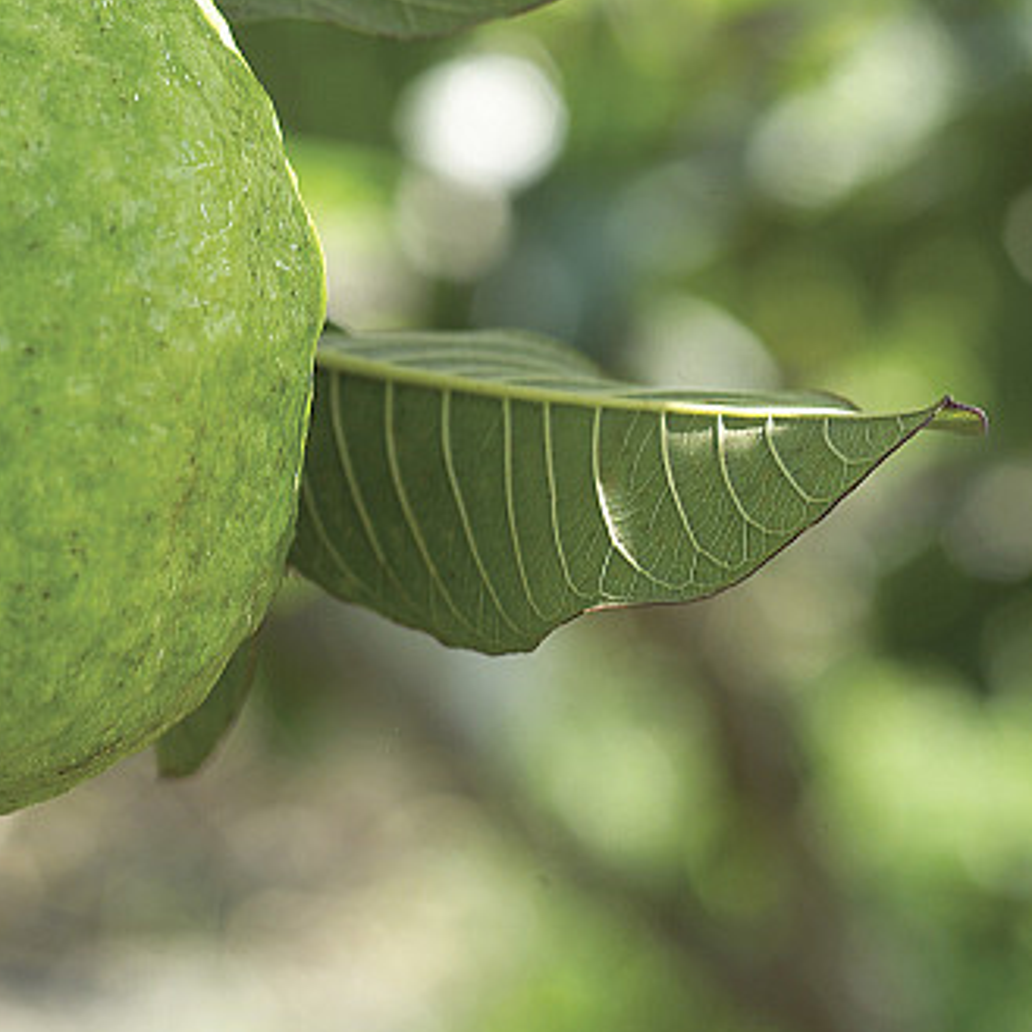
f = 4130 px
1. How far away does pixel column 741, row 531 sit from the point where this was shot? Give it in millimetres. Reply in plain English.
It's roughly 388 millimeters from the lens.
2. How far away does the sunlit leaf at column 556, row 481 sit from the point where this was shot? Give it in millimetres. Reply in plain English.
It's roughly 409 millimeters from the lens.
3. How far away does pixel column 475, row 478 sit from the point where this was shot? Give it in millimetres. Reply in plain English.
It's roughly 417 millimeters from the lens.
4. How far away does pixel column 726, row 440 sit from the point where this was shot? Give it in millimetres. Reply in plain English.
It's roughly 392 millimeters from the lens.
5. How far away does pixel column 142, row 534 sit from the point where this was shot? Give it in millimetres. Reply in plain English.
It's roughly 387 millimeters from the lens.
6. What is the distance between the sunlit leaf at column 556, row 481 and pixel column 142, row 534, measured point to point? Give it in millimetres. Reply in plain English.
They're about 46 millimeters apart.
